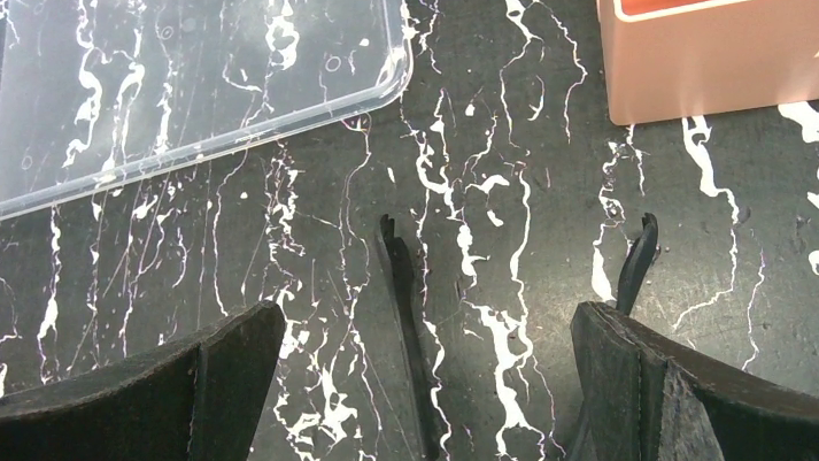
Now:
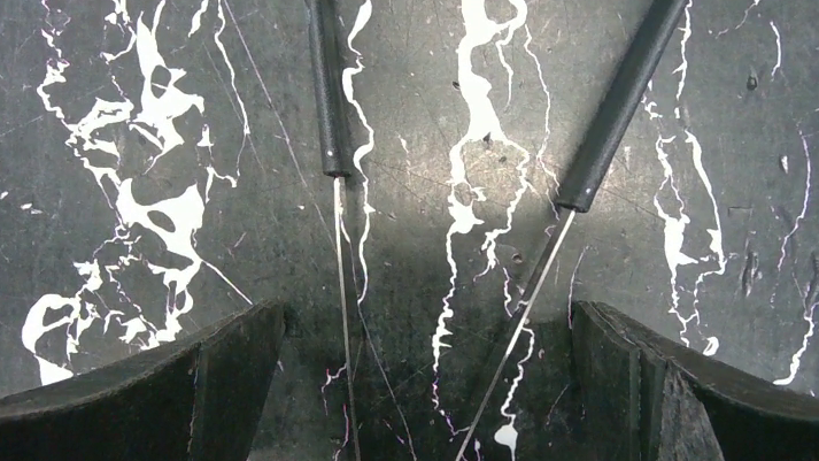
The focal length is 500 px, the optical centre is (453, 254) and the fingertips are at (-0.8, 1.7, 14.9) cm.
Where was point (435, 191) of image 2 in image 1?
[489, 459]
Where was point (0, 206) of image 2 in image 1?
out of view
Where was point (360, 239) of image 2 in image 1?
out of view
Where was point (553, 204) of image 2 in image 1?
out of view
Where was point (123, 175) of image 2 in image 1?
[315, 456]
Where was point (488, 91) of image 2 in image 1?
[515, 396]
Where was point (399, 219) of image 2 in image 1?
out of view
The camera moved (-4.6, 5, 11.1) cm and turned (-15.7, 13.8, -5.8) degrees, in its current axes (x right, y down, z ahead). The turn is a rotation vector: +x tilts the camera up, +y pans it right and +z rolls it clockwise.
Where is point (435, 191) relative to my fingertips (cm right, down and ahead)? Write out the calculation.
Same point in image 1: (489, 459)
Lens distortion: small
Corrected for the turn = (489, 459) rotated by (15.7, -13.8, 5.8) degrees = (356, 310)
Disparity in y = 310 - 191 = 119 px
Pixels from centre = 310 - 254 = 56 px
Depth = (focal length * move down - pixels from centre * move ahead) / disparity = (500 * 5 - 56 * 11.1) / 119 = (2500 - 621.6) / 119 = 1878.4 / 119 = 15.8 cm
Right of the camera = (x - centre x) * depth / focal length = (435 - 453) * 15.8 / 500 = -0.6 cm
Down from the camera = (y - centre y) * depth / focal length = (191 - 254) * 15.8 / 500 = -2.0 cm
Offset = (right, down, depth) - fingertips = (-0.6, -2.0, 15.8) - (-0.8, 1.7, 14.9) = (0.2, -3.7, 0.9) cm
Is that point where the fingertips would close? no
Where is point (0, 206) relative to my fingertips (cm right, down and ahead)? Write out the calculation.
Same point in image 1: out of view, so can't triangulate
Estimated depth ≈ 15.4 cm
Right of the camera ≈ -14.2 cm
Down from the camera ≈ -1.5 cm
Offset = (right, down, depth) - fingertips = (-14.2, -1.5, 15.4) - (-0.8, 1.7, 14.9) = (-13.4, -3.2, 0.5) cm
Is that point where the fingertips would close? no
